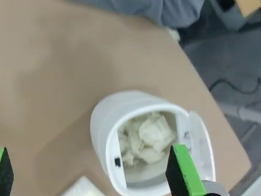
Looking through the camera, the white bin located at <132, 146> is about 45.1 cm away.
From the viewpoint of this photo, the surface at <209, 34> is 121.2 cm away.
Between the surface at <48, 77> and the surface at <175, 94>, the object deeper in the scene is the surface at <175, 94>.
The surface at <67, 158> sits 47.4 cm from the camera.
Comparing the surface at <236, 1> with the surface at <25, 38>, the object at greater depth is the surface at <236, 1>.
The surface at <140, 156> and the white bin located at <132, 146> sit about 2.7 cm from each other.
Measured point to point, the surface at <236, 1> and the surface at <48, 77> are 91.6 cm apart.
